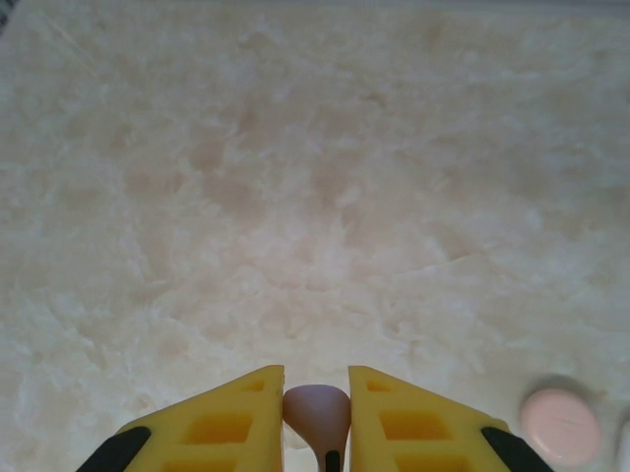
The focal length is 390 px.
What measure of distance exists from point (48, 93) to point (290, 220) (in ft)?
1.167

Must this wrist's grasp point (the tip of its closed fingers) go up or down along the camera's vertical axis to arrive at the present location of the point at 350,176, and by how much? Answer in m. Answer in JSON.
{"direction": "up", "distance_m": 0.095}

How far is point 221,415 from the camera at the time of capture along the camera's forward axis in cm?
7.1

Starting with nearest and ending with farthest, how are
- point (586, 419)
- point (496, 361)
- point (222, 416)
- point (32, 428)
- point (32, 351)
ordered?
1. point (222, 416)
2. point (586, 419)
3. point (496, 361)
4. point (32, 428)
5. point (32, 351)

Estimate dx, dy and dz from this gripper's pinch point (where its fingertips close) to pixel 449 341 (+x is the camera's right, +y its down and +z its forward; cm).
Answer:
(10.7, 4.6, 21.5)

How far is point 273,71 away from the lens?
415mm

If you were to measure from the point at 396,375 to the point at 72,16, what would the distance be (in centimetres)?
58.2

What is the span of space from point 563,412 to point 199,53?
1.589 feet

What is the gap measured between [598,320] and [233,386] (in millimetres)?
319

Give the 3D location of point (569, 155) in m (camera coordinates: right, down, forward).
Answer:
(0.221, -0.074, 0.334)

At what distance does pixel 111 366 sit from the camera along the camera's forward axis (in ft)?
1.155

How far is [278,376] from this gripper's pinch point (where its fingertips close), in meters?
0.013

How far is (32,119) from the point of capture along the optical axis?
0.457m

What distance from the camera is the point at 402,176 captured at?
1.166ft

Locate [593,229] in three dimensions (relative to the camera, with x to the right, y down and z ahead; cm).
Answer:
(22.7, -0.9, 31.3)

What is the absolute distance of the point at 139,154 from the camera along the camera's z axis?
0.415 m

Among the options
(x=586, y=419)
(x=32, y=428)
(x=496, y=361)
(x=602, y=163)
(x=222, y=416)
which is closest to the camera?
(x=222, y=416)

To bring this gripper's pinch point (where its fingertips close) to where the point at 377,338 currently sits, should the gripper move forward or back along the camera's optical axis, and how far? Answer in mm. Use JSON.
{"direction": "forward", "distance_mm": 226}

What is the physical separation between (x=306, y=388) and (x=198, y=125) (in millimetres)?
378

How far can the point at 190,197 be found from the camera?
38.8 cm

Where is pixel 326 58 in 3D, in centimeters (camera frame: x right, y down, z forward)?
(1.2, -19.2, 40.7)

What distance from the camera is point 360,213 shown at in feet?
1.156

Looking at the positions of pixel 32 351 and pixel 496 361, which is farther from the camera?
pixel 32 351

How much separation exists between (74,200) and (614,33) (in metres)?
0.562

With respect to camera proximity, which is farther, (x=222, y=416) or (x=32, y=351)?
(x=32, y=351)

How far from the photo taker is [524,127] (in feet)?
1.142
